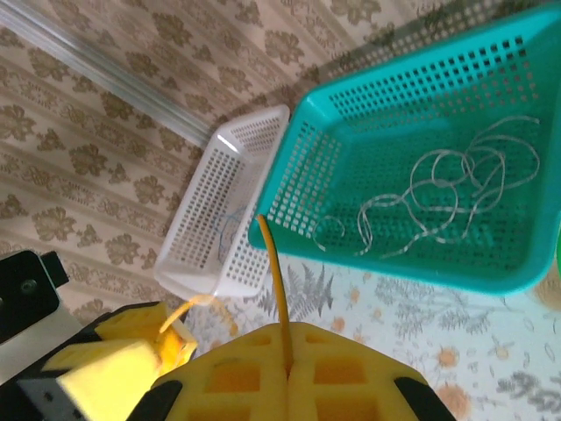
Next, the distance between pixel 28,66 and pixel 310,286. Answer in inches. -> 25.8
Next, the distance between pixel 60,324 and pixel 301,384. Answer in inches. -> 8.0
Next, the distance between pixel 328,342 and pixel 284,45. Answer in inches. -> 21.5
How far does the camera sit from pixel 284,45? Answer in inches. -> 21.3
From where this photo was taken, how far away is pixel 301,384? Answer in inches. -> 2.4
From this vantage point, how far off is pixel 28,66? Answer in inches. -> 24.9
